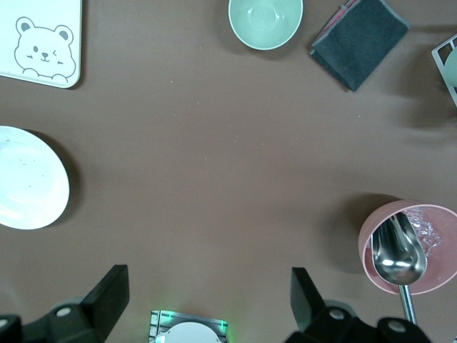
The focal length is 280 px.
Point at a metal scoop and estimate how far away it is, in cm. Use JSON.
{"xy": [398, 255], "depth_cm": 55.1}
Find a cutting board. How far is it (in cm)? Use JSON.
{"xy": [40, 30], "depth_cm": 50.9}
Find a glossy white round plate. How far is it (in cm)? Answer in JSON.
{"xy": [33, 179], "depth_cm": 59.1}
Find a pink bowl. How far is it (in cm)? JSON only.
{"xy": [441, 264], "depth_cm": 56.8}
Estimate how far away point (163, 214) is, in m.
0.617
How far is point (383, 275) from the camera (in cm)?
54.9
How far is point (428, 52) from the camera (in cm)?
50.7
